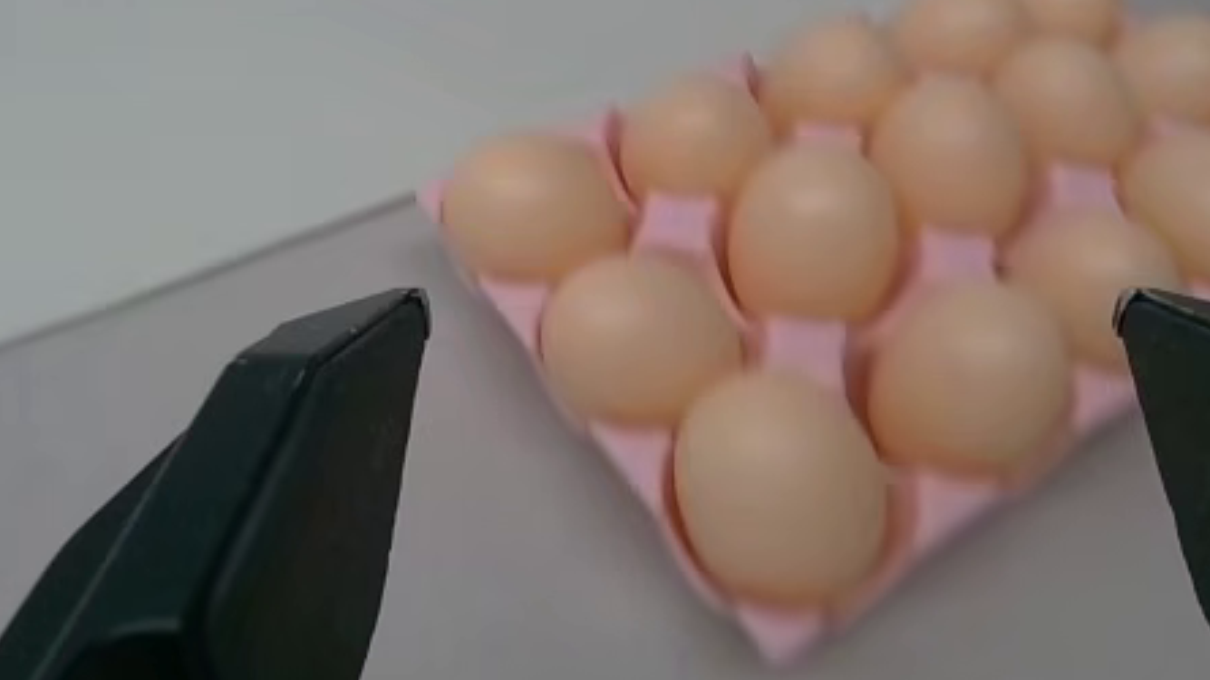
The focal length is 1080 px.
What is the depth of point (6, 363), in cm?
24.4
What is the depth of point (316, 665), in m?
0.074
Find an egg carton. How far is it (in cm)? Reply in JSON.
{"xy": [759, 616], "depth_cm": 19.0}
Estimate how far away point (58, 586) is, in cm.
6.2
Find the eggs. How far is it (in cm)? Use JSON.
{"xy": [817, 227], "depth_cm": 23.2}
